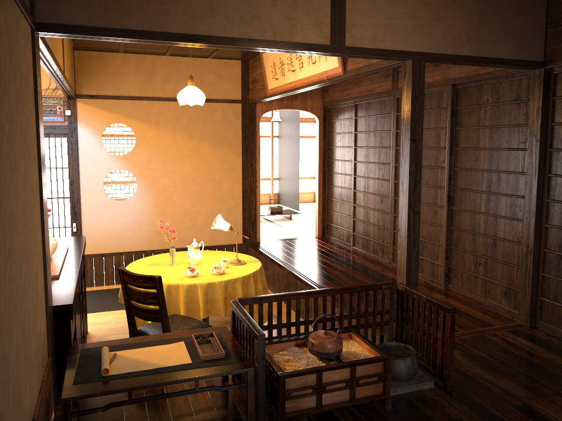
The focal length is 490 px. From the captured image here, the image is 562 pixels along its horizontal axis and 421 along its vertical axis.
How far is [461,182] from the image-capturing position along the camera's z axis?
181 inches

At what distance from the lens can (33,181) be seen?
227cm

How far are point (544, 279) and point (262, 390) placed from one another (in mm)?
2537

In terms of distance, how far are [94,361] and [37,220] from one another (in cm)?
76

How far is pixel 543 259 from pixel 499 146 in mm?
1010

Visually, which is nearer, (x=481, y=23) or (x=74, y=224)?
(x=481, y=23)

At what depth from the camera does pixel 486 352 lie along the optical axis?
133 inches

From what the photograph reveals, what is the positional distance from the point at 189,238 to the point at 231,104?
1.95 meters

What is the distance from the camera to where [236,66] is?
676 cm

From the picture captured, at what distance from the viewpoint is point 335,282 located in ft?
16.7

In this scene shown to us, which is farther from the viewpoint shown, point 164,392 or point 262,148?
point 262,148

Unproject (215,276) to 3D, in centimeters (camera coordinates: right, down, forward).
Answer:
(-59, 72, 438)

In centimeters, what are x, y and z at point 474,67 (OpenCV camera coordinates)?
(171, -115, 431)

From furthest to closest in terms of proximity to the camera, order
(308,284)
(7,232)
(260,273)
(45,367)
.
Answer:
(308,284) > (260,273) > (45,367) > (7,232)

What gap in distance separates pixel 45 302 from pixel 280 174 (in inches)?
358

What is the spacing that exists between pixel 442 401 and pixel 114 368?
178 centimetres

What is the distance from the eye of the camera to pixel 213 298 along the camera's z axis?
420 cm

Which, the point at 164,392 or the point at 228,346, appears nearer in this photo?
the point at 228,346

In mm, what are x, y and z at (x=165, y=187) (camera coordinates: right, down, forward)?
(-1566, -125, 6593)

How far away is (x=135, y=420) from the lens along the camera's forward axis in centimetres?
253

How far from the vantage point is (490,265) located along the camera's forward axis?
430 cm

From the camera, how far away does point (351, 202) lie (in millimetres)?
6684

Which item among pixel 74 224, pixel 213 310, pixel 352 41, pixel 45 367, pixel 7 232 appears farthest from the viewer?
pixel 74 224
